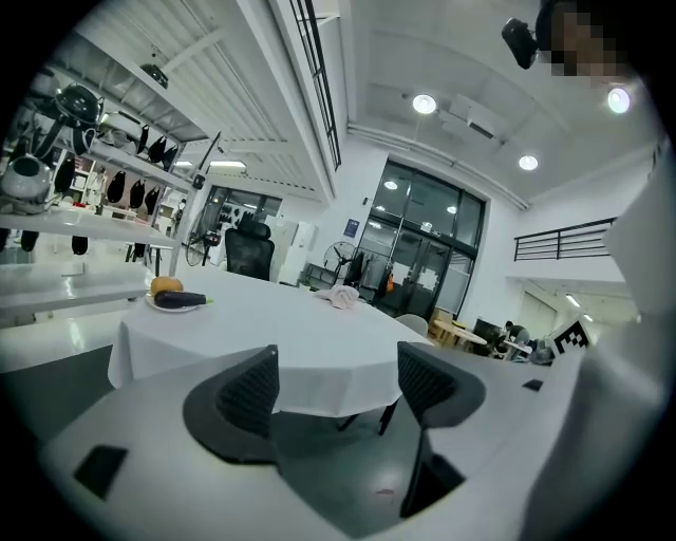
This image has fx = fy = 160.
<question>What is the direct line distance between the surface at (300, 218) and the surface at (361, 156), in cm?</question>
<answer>~251 centimetres</answer>
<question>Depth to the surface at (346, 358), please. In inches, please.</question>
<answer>~16 inches</answer>
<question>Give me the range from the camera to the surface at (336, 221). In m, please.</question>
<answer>~4.04 metres</answer>
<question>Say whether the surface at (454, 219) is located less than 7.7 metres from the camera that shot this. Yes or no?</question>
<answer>Yes</answer>
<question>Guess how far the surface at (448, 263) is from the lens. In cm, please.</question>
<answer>~402 centimetres</answer>
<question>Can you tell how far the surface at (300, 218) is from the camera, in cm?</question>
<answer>~411 centimetres</answer>
